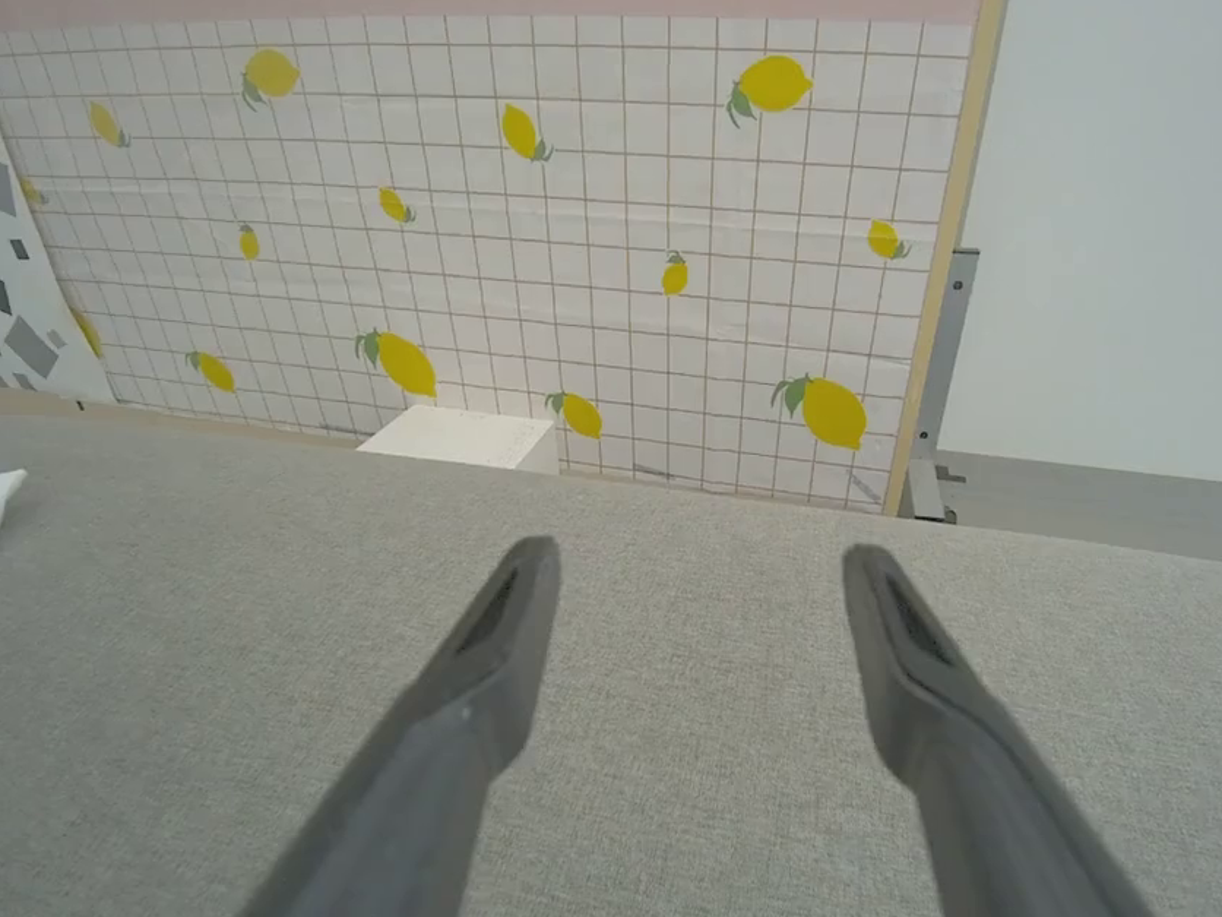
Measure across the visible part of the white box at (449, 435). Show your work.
Actual span: about 24.1 cm
Endpoints: (383, 427), (556, 448)
Span in pixels = sqrt((556 - 383)^2 + (448 - 427)^2) = 174 px
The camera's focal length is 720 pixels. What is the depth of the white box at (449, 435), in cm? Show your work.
Depth = focal length * actual span / span in pixels = 720 * 24.1 / 174 = 99.7 cm
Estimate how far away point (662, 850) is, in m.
0.230
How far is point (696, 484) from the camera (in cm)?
98.1
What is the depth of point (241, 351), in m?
1.062
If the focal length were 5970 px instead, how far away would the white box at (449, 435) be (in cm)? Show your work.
Depth = focal length * actual span / span in pixels = 5970 * 24.1 / 174 = 826.9 cm
